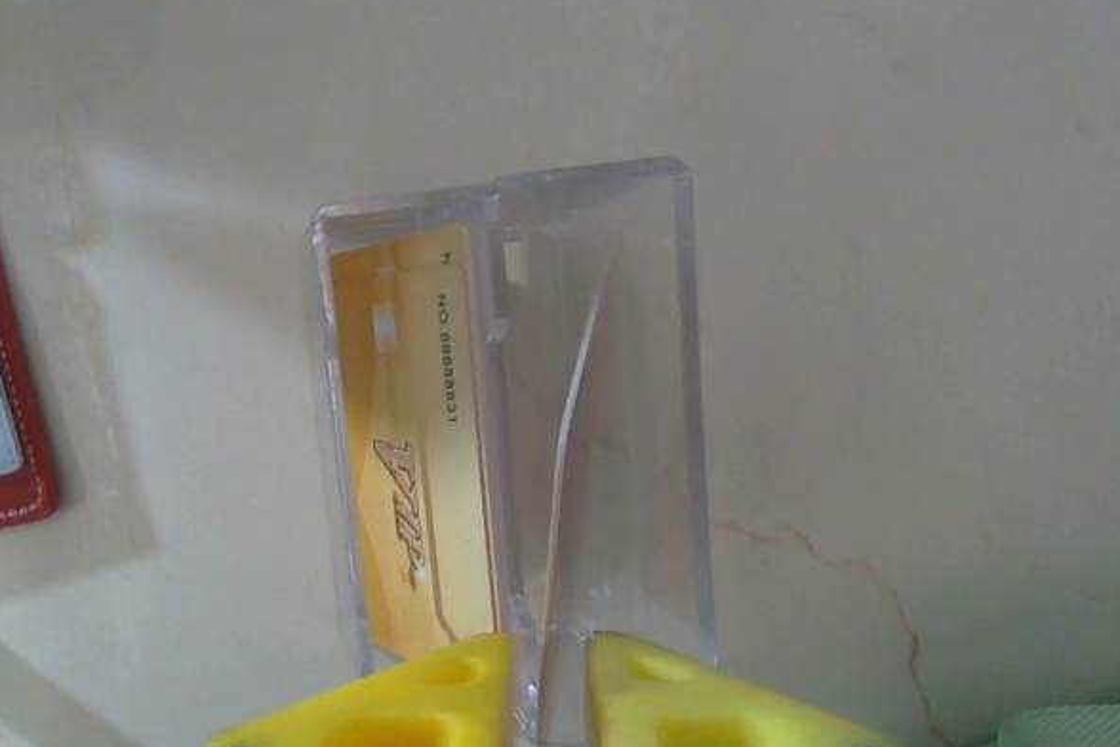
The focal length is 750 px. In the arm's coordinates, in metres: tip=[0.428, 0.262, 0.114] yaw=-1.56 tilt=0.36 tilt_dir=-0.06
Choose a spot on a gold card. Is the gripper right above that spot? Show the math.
Gold card: pixel (404, 498)
Where the gripper would land: (541, 494)
Offset right in the image ≈ -0.029 m
Offset up in the image ≈ 0.005 m
Image right, in the arm's axes = (cos(yaw), sin(yaw)) = (cos(-1.56), sin(-1.56)) = (0.011, -1.000)
Image up, in the arm's axes = (-sin(yaw), cos(yaw)) = (1.000, 0.011)
Move = offset right · image right + offset up · image up = -0.029 · (0.011, -1.000) + 0.005 · (1.000, 0.011) = (0.005, 0.029) m
Goal = tip + move = (0.428, 0.262) + (0.005, 0.029) = (0.433, 0.291) m
Distance to move = √(0.005² + 0.029²) = 0.029 m
Lined up (within 0.02 m)? 0.029 ≥ 0.02, so no
